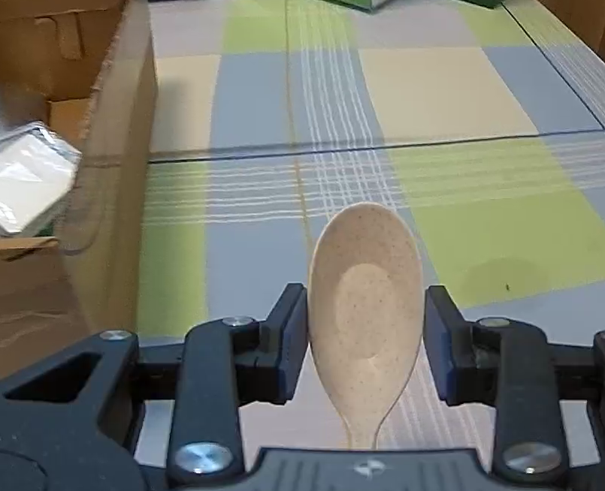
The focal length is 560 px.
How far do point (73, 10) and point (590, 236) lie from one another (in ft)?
1.530

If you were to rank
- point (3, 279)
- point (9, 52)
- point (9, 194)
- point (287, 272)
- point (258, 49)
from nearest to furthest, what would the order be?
point (3, 279) < point (9, 194) < point (287, 272) < point (9, 52) < point (258, 49)

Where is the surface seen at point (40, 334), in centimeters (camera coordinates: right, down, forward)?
(-11.5, 4.2, 22.7)

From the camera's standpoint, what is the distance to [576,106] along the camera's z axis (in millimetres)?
504

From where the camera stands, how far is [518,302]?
340 mm

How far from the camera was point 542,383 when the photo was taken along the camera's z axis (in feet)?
0.257

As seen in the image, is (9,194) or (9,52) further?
(9,52)

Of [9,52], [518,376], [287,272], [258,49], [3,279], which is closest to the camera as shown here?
[518,376]

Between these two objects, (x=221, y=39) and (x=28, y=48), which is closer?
(x=28, y=48)

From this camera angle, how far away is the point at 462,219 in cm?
39.6

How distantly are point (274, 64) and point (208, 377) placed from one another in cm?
51.1

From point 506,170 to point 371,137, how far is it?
0.117 meters

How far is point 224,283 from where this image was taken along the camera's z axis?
0.355 m

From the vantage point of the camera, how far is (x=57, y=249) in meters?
0.195

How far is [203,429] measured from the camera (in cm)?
7.2

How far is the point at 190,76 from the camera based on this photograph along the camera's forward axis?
53.4 centimetres

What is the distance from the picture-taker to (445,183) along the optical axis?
424 millimetres

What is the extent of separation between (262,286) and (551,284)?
0.620ft

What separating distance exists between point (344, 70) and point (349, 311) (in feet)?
1.455

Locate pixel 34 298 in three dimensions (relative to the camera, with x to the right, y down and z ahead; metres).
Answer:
(-0.109, 0.024, 0.210)

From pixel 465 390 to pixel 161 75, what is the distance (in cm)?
51.2

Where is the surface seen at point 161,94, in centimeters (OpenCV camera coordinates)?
(-13.8, -14.1, 51.3)

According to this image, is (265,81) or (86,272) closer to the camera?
(86,272)
